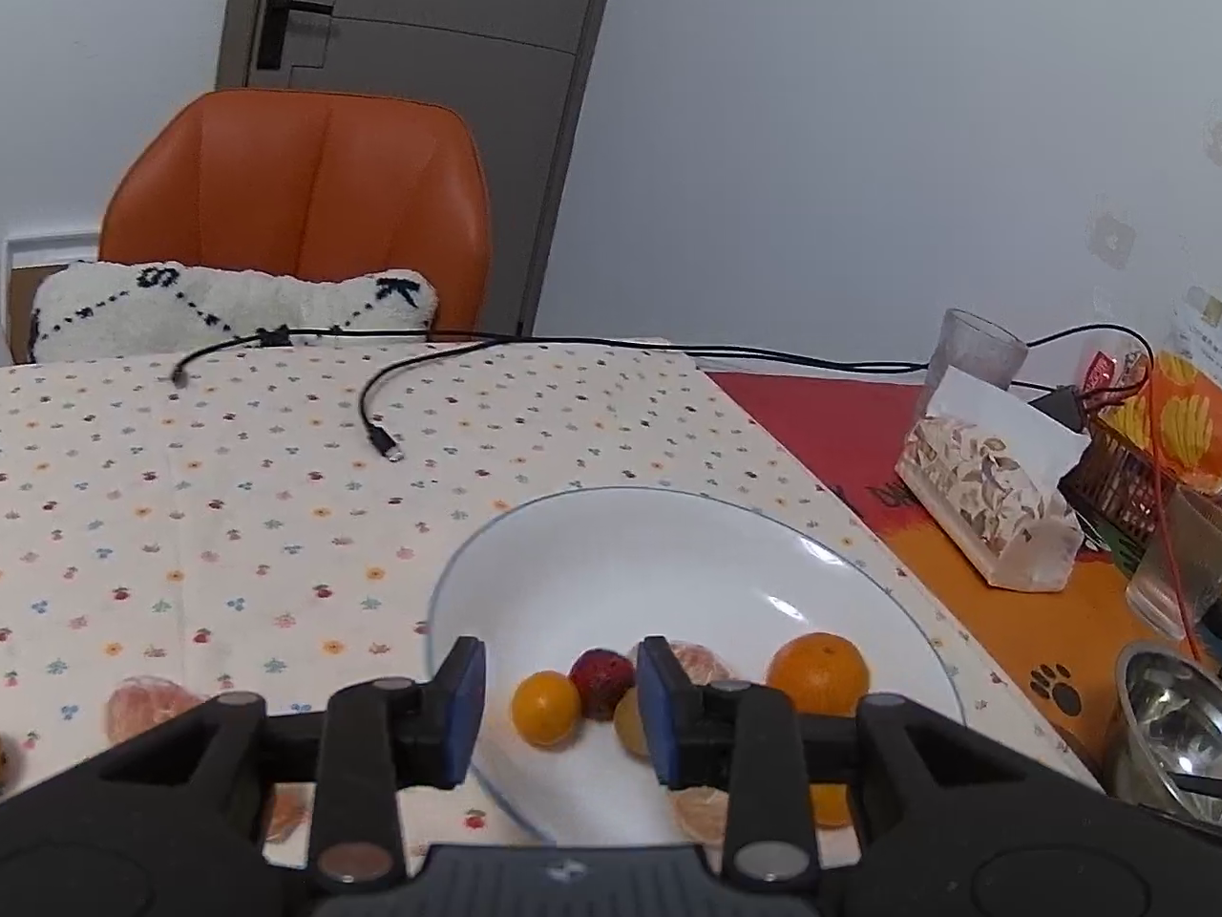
### Does the red fruit at (600, 676) have a width larger than 4 centimetres?
Nope.

### The small orange fruit at (818, 668) stays where it is. Does the red fruit at (600, 676) need to be moved left or right to reach it?
Right.

